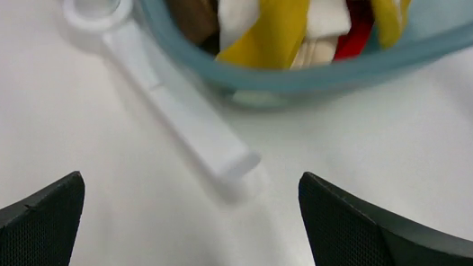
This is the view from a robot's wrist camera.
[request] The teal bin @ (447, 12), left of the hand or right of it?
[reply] Going by the photo, right.
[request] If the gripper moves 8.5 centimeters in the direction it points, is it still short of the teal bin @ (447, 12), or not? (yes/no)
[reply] Yes.
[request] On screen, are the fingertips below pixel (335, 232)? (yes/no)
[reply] No.
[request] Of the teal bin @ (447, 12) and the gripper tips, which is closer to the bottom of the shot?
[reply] The gripper tips are nearer the bottom of the shot than the teal bin @ (447, 12).
